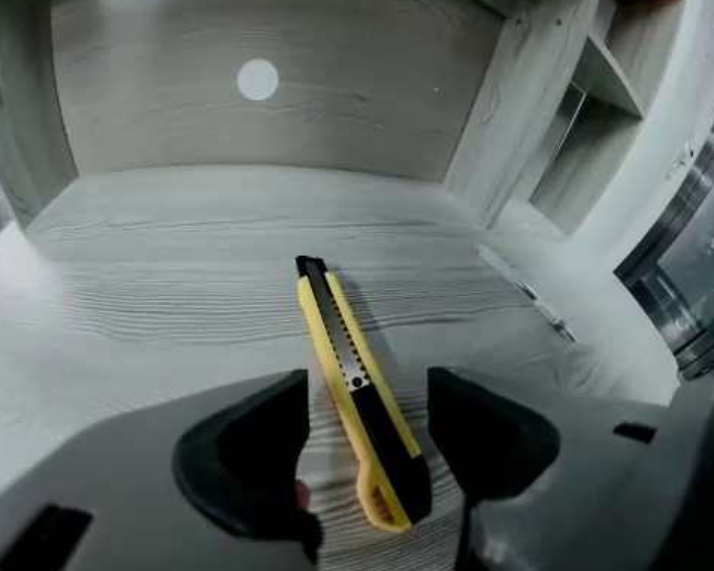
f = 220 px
Query: Estimate depth: the pen at x=531, y=292. Roughly is fine. Tell me briefly.
Result: Depth: 20 cm.
Query: What is the direct line distance between the surface at x=321, y=221 and the surface at x=332, y=322? Roughly is fine. Tell me briefly.
Result: 12 cm
Query: How far does the camera sit from the surface at x=380, y=172? Roughly is fine. Tell me briefly.
Result: 32 cm from the camera.
Query: is the surface at x=547, y=224 behind the surface at x=306, y=79 depth-wise
Result: Yes.
Query: How far is the surface at x=194, y=221 from me, looking through this camera? Roughly is fine. Tell me briefly.
Result: 18 cm.
